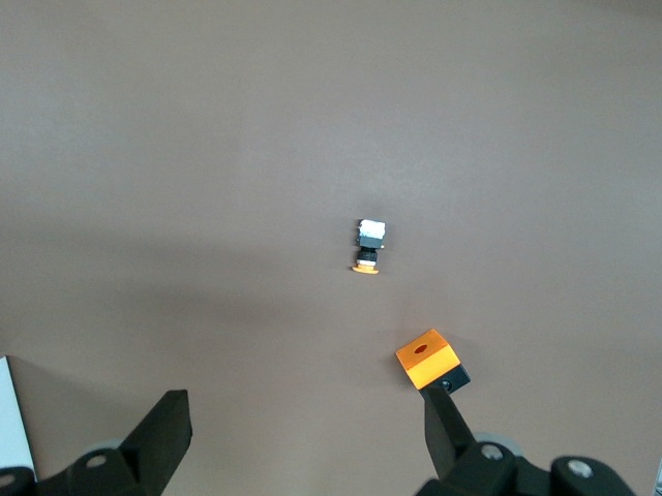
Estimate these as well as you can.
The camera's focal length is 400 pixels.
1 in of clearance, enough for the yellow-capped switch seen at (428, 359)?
no
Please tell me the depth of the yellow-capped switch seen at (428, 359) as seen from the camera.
~55.6 cm
